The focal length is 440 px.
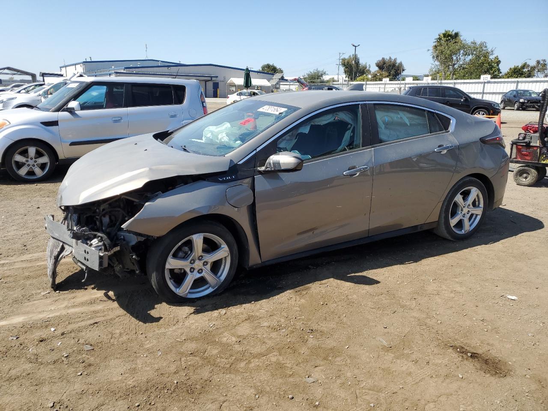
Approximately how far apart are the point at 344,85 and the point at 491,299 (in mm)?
40456

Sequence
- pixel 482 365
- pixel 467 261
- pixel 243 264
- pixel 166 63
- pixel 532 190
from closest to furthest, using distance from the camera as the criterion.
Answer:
pixel 482 365 < pixel 243 264 < pixel 467 261 < pixel 532 190 < pixel 166 63

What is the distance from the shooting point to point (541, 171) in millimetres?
7992

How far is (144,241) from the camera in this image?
139 inches

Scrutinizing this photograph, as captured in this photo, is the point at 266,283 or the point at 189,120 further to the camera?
the point at 189,120

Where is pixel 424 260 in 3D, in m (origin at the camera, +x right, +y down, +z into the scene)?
(1.60, 0.59, 4.68)

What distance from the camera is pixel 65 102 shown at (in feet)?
26.7

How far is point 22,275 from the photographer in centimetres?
411

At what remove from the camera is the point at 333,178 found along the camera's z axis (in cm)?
404

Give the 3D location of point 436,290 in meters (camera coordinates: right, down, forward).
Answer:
(1.48, 0.78, 4.01)

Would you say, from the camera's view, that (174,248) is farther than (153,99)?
No

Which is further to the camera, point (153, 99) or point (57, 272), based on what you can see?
point (153, 99)

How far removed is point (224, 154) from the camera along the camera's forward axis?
3.85m

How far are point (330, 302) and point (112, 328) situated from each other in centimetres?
176

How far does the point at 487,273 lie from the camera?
173 inches

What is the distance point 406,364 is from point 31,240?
4.22 m

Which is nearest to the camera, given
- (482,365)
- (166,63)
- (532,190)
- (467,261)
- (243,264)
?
(482,365)

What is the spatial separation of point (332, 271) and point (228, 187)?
1416 millimetres

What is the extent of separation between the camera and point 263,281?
4117 millimetres

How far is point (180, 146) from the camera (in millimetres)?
4301

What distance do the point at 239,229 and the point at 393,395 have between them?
1751mm

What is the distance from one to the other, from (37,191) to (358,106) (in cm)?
575

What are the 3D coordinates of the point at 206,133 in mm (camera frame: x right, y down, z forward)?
(-678, -730, 4445)
